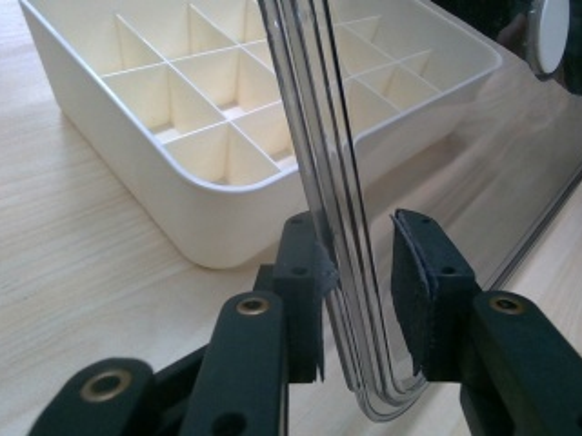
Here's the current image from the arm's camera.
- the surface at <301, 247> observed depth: 8.8 cm
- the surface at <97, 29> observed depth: 27.3 cm
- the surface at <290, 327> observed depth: 7.7 cm
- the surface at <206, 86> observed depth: 28.8 cm
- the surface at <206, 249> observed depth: 20.6 cm
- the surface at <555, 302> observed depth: 26.5 cm
